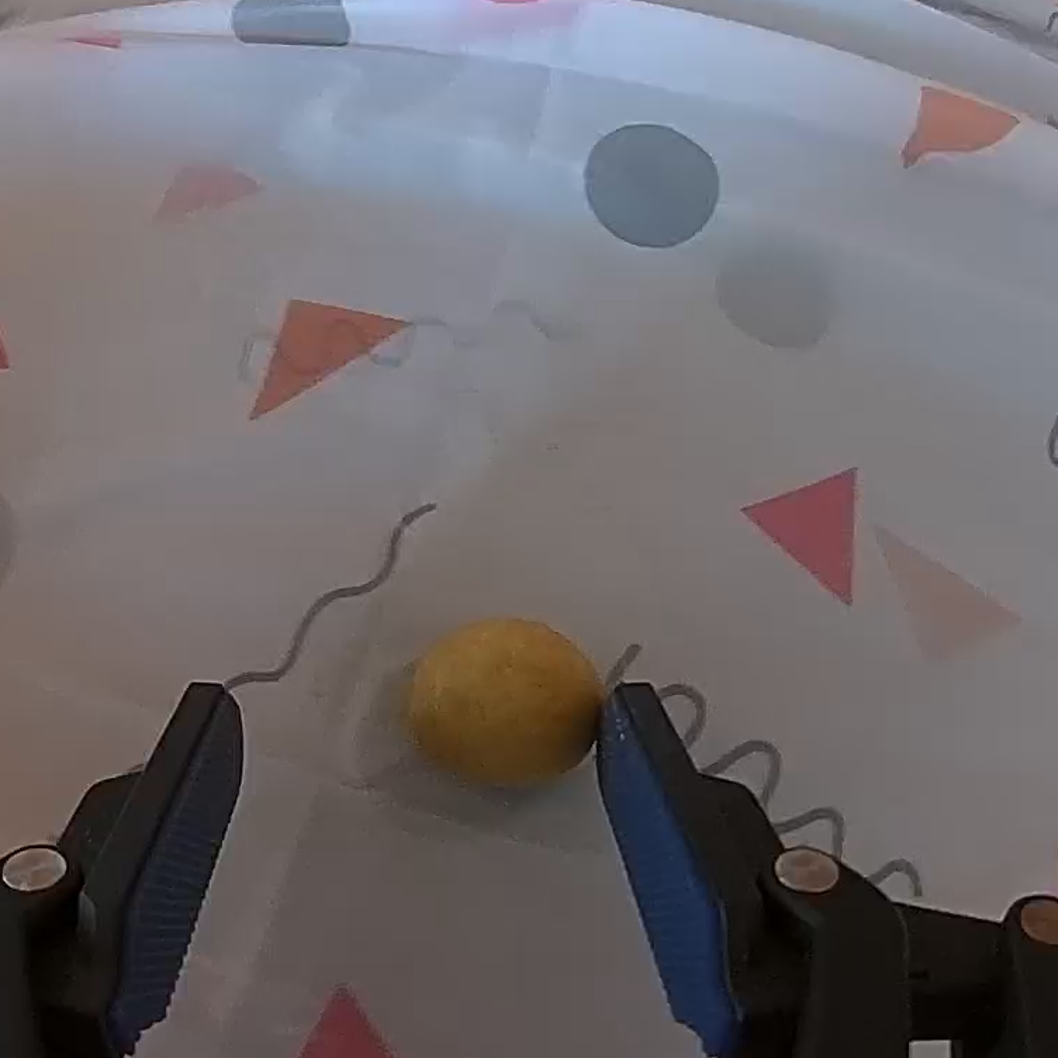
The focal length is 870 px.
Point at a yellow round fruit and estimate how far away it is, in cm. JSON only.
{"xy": [504, 701], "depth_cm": 12.2}
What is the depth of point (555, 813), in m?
0.128
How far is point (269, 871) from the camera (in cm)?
12.4
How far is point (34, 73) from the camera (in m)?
0.194
